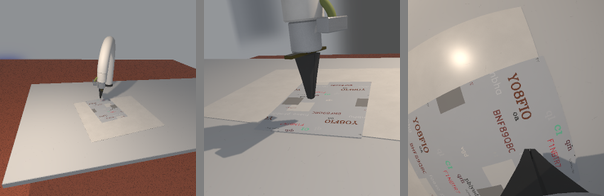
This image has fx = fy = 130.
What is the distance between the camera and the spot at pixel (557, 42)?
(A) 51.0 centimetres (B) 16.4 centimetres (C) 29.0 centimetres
B

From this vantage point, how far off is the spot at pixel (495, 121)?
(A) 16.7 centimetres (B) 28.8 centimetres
A

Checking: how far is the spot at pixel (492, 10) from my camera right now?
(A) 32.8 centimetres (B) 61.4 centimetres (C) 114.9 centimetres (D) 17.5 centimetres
D

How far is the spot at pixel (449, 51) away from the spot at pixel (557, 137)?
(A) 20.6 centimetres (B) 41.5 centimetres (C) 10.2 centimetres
A

